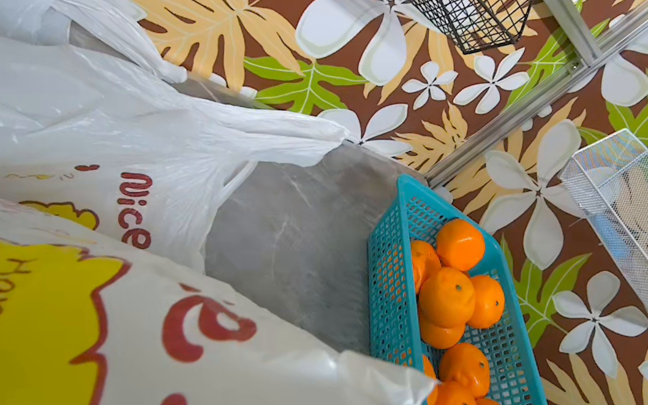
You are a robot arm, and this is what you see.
Distance to the spot at x=241, y=38 exceeds distance to the spot at x=183, y=147 by how much? Round it.
=> About 18 centimeters
Distance to the spot at x=292, y=73 exceeds distance to the spot at x=192, y=20 by how much? Round it.
=> About 9 centimeters
Distance to the spot at x=517, y=263 exceeds distance to the spot at x=623, y=376 by how much? Round it.
=> About 17 centimeters
how far away is the spot at x=227, y=2 from the camera in this shot
Round it.
=> About 53 centimeters
